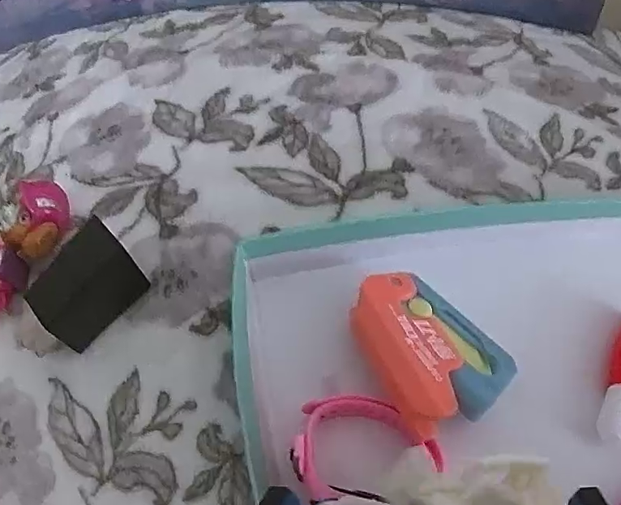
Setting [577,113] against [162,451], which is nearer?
[162,451]

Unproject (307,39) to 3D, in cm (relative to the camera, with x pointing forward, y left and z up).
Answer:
(35.7, 1.0, 16.3)

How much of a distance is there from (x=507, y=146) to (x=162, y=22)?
0.301 metres

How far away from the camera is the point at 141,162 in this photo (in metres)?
0.294

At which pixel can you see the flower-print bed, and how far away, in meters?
[27, 460], 0.202 meters

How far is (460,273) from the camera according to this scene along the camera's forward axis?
0.784 feet

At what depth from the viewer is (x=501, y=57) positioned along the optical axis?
0.348 meters

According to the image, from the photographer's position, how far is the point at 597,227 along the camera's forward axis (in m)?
0.246

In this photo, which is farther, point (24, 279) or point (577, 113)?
point (577, 113)

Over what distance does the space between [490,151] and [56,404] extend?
0.279m

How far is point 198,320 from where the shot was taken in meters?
0.236

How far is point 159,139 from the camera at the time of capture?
0.304m

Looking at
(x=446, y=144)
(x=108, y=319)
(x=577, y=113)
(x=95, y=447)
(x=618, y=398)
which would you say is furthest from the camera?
(x=577, y=113)

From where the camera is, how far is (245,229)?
26.2cm

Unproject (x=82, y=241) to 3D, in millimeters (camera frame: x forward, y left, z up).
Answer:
(217, 107, 10)

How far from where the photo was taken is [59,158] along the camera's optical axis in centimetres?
30.4

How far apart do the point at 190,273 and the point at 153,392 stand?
0.062 meters

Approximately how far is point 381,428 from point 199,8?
375 mm
